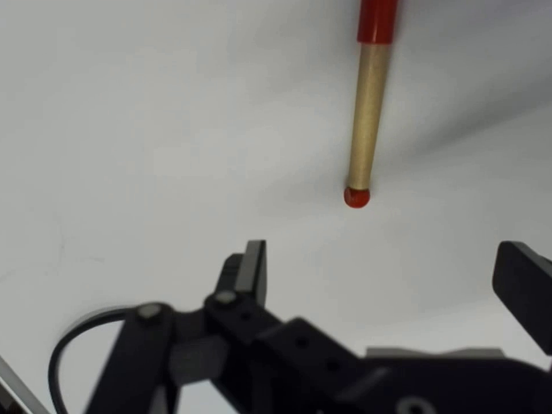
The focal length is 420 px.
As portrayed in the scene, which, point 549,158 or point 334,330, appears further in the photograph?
point 334,330

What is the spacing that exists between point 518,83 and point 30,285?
1.157 feet

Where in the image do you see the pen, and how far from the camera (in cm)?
(367, 114), 20.8 cm

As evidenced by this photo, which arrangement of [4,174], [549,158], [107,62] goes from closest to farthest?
[549,158], [107,62], [4,174]

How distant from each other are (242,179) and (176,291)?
0.102 m

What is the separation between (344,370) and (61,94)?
246 mm

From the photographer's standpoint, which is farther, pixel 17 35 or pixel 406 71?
pixel 17 35

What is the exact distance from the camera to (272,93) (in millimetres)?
225

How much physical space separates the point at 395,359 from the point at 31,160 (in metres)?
0.274

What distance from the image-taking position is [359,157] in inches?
8.61

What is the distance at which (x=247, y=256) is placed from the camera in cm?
14.1

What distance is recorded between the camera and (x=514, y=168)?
0.685ft

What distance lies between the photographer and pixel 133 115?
0.827 ft

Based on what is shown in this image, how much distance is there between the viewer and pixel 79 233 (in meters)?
0.299

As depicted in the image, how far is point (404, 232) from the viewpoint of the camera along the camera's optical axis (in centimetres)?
23.8

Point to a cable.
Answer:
(53, 367)

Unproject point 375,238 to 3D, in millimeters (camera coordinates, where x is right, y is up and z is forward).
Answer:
(59, -19, 244)

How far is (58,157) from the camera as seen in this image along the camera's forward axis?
10.95 inches

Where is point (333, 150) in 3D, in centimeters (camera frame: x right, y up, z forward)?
(3.2, 3.1, 22.9)
